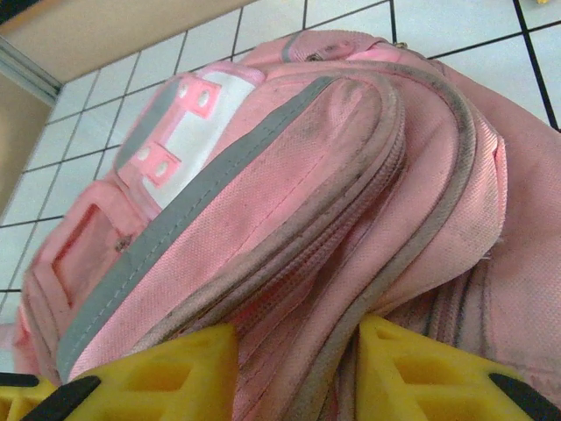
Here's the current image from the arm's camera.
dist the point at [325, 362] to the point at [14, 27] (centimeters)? 78.7
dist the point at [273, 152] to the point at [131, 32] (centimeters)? 60.7
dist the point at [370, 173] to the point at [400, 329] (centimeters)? 3.9
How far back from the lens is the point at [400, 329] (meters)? 0.082
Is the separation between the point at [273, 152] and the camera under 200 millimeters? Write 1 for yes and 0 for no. 1
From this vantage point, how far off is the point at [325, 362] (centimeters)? 8.5
